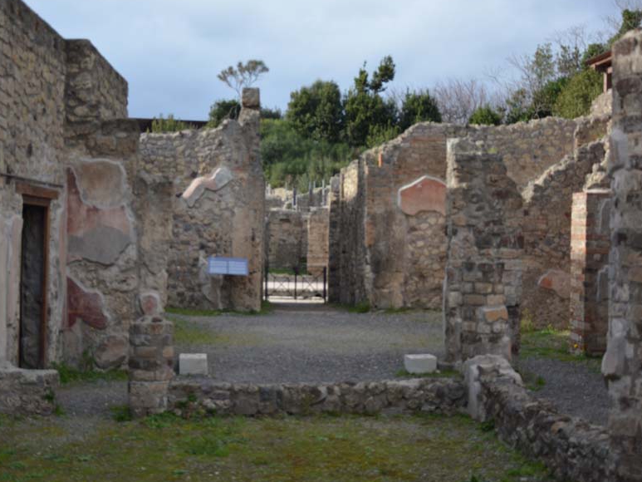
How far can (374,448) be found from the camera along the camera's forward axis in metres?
6.86

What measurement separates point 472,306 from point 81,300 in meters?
4.38

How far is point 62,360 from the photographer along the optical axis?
31.3 feet

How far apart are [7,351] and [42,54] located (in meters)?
3.13

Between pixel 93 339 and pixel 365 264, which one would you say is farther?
pixel 365 264

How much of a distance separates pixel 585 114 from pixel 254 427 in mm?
22915

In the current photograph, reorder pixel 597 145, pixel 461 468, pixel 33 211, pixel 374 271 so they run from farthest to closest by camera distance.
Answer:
1. pixel 374 271
2. pixel 597 145
3. pixel 33 211
4. pixel 461 468

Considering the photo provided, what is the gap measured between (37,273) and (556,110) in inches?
1003

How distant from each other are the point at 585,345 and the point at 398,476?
6279mm

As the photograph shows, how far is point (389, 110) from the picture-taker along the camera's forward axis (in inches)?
1573

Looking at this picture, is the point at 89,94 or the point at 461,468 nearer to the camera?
the point at 461,468

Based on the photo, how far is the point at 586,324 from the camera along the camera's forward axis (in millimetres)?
11632

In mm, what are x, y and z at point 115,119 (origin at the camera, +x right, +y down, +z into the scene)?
(-2327, -1375, 9713)

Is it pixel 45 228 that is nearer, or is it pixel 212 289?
pixel 45 228

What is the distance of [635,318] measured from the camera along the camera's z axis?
4.97 meters

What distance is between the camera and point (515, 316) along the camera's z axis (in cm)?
1108

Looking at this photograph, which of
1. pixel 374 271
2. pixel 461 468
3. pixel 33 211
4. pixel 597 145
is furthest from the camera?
pixel 374 271

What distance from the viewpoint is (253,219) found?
17.4 meters

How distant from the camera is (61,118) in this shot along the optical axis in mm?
9547

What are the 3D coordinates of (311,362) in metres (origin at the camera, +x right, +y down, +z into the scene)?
(-0.13, 1.51, 10.81)

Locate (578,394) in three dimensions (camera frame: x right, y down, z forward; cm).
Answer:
(262, 156, 898)

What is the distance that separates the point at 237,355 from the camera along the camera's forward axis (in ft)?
36.8

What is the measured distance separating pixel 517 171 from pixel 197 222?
297 inches
